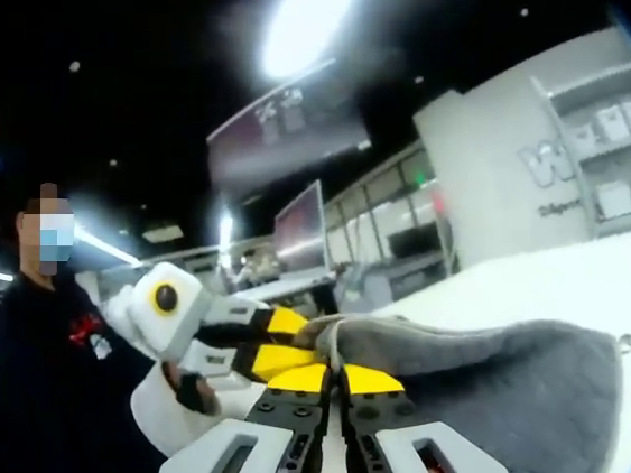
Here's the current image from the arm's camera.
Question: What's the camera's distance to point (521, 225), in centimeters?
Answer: 184cm.

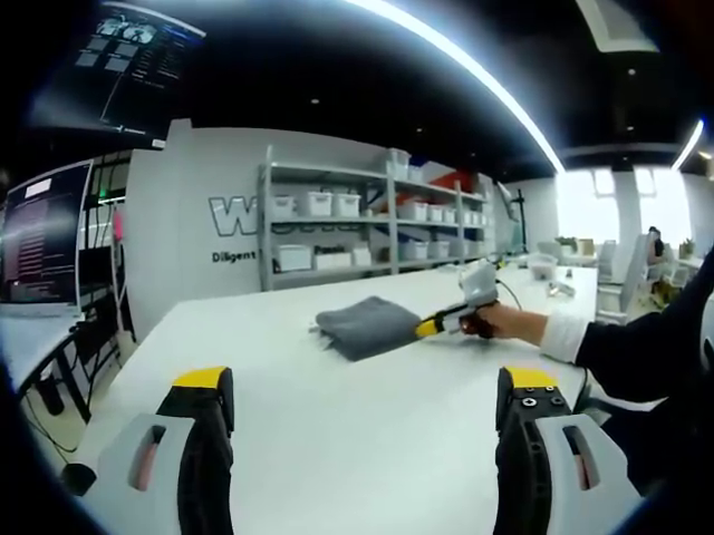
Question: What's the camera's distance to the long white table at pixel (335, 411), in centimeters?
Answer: 25cm.

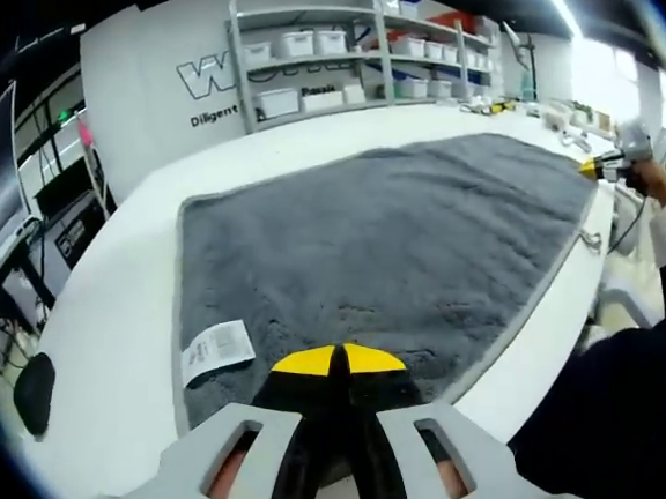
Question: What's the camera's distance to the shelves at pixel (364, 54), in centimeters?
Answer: 185cm.

